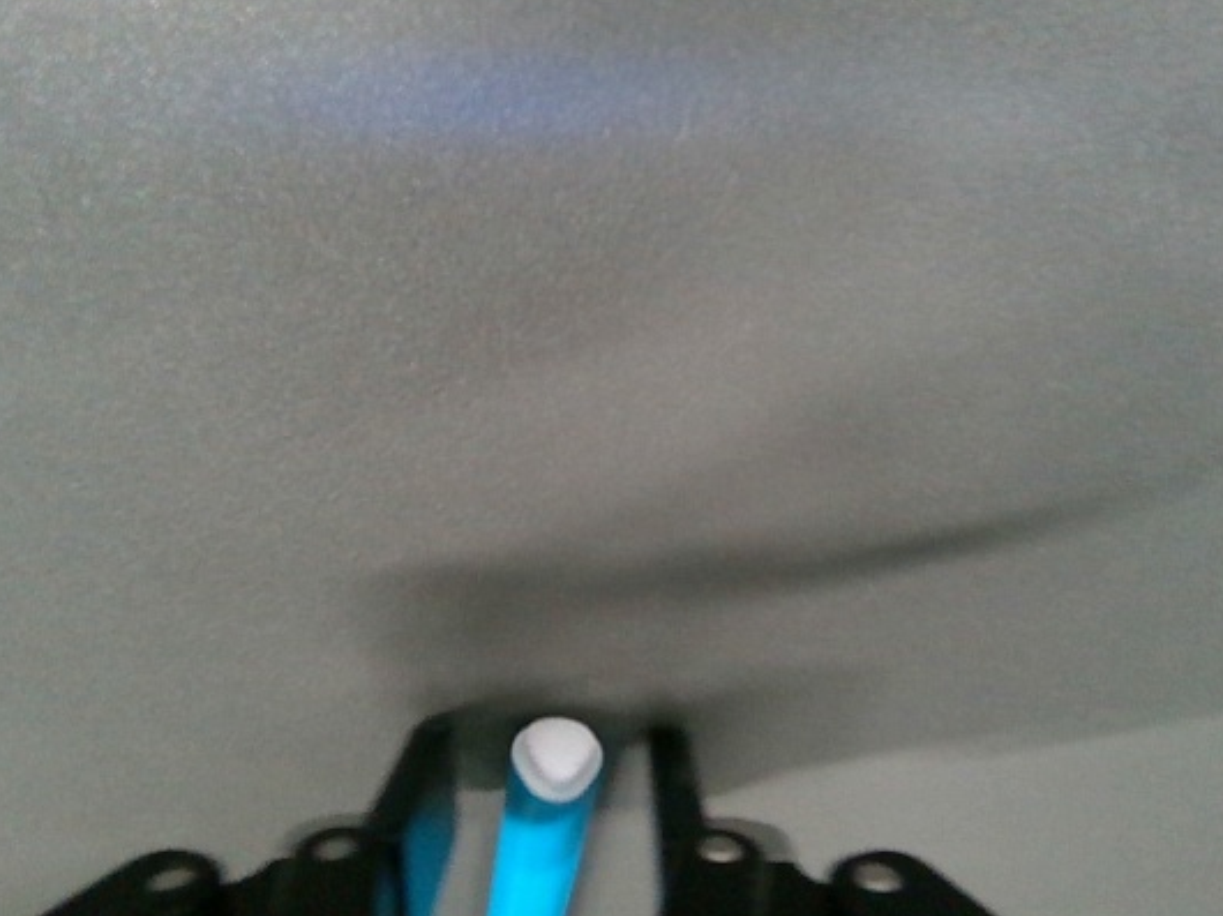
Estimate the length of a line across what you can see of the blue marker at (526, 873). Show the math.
Real size ≈ 1.4 cm
Opposite edges: (494, 868), (573, 880)
Apparent size = √((573 - 494)² + (880 - 868)²) = 80 px
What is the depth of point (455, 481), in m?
0.12
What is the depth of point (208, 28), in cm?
8.7
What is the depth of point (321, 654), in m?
0.14
